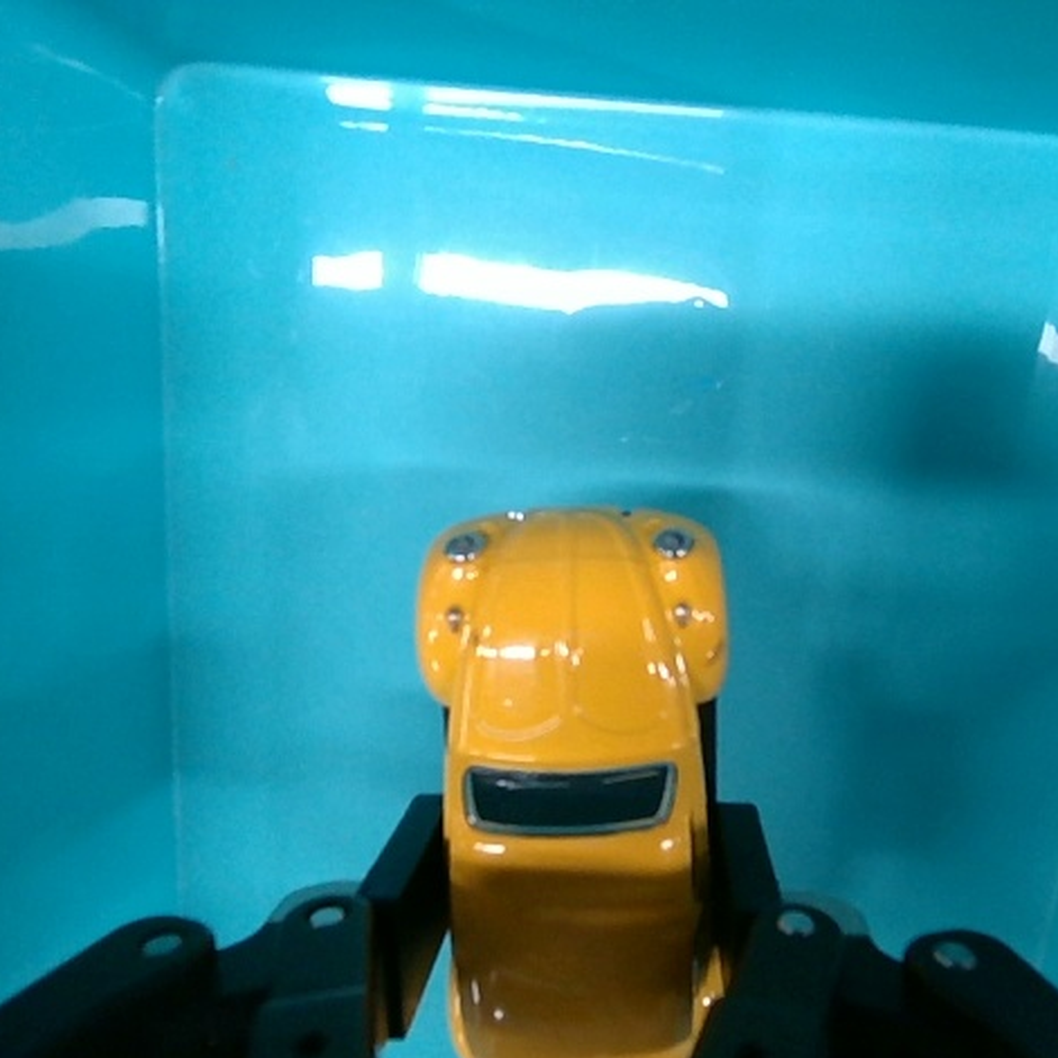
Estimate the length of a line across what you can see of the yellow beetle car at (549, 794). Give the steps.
True size ≈ 3.9 cm
Endpoints: (446, 795), (714, 793)
Size in pixels = √((714 - 446)² + (795 - 793)²) = 268 px
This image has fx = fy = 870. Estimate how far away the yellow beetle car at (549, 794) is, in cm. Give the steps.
Depth = focal length × true size / size in pixels = 870 × 3.9 / 268 = 12.7 cm
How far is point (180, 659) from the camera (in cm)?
21.0
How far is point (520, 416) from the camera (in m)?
0.193
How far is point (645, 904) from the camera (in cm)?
12.3
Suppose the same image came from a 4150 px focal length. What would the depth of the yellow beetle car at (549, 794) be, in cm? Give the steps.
Depth = focal length × true size / size in pixels = 4150 × 3.9 / 268 = 60.4 cm
